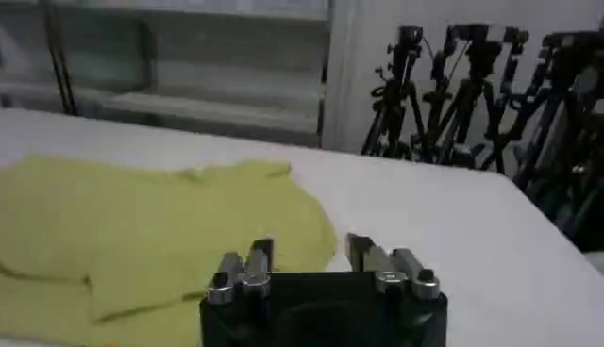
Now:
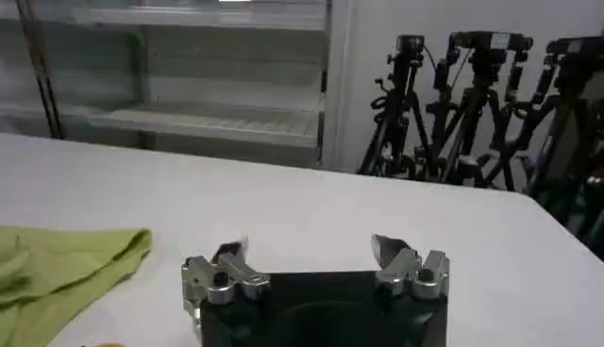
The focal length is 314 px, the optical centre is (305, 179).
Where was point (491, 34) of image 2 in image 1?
[487, 27]
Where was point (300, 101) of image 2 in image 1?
[303, 89]
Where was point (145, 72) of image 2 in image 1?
[154, 57]
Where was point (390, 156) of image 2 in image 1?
[387, 144]
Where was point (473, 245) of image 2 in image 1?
[447, 215]
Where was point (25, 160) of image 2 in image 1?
[51, 135]
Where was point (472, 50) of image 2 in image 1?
[469, 42]
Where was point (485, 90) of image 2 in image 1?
[480, 81]
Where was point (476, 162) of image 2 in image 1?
[470, 151]
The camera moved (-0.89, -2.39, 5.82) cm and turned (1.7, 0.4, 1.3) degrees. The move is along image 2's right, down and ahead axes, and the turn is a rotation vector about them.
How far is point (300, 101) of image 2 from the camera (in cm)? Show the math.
Match in image 1: (303, 89)
Lens distortion: small
Without the rotation = (303, 89) rotated by (-1.7, -0.4, -1.3) degrees = (299, 99)
Parallax in y = 99 - 101 = -2 px, too small to triangulate
Depth: about 137.0 cm
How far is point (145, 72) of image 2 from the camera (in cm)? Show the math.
Match in image 1: (154, 57)
Lens distortion: small
Without the rotation = (154, 57) rotated by (-1.7, -0.4, -1.3) degrees = (150, 71)
Parallax in x = 150 - 145 = 5 px, too small to triangulate
Depth: about 144.6 cm
